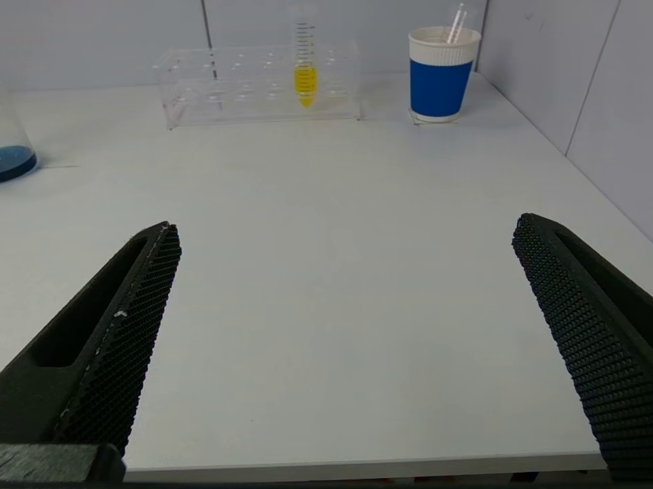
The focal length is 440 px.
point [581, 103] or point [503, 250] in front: point [503, 250]
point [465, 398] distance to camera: 24.0 centimetres
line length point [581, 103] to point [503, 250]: 19.3 centimetres
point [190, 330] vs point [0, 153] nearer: point [190, 330]
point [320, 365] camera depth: 25.9 centimetres
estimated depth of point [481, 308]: 29.3 centimetres
